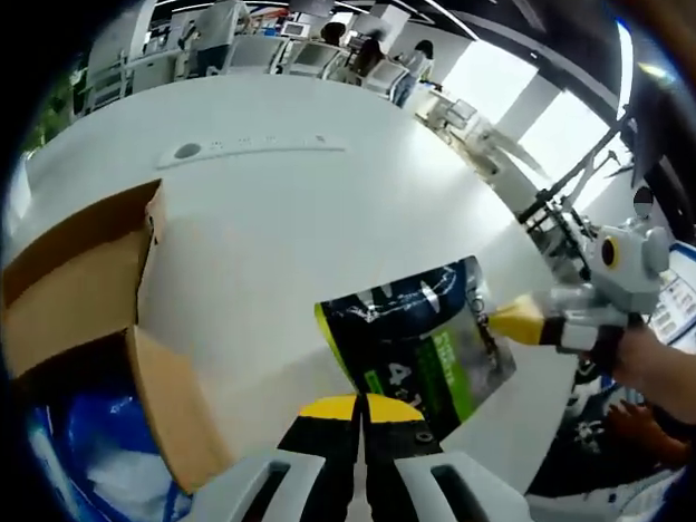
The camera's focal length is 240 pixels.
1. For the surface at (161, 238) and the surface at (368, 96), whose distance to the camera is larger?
the surface at (368, 96)
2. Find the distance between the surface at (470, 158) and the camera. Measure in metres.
3.406m
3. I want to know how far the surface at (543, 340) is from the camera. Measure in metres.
0.124m
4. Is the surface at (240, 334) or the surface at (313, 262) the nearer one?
the surface at (240, 334)
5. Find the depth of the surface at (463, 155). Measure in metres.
3.375m
